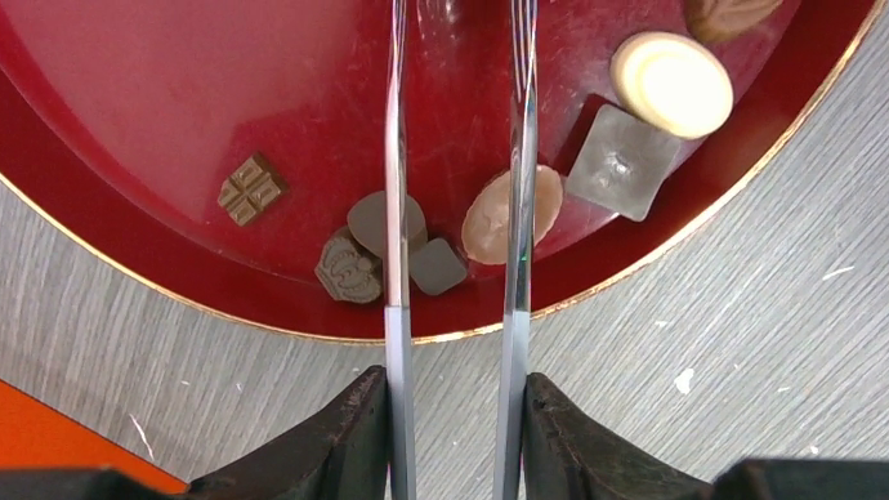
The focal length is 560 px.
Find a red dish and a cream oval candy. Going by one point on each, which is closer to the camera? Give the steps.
Red dish: at (115, 97), depth ≈ 19.1 cm
Cream oval candy: at (673, 84), depth ≈ 15.9 cm
Depths: 15.9 < 19.1
Answer: cream oval candy
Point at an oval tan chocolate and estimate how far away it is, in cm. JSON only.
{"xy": [718, 26], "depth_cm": 15.2}
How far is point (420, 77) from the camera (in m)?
0.178
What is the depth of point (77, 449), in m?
0.250
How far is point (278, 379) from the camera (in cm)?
23.7
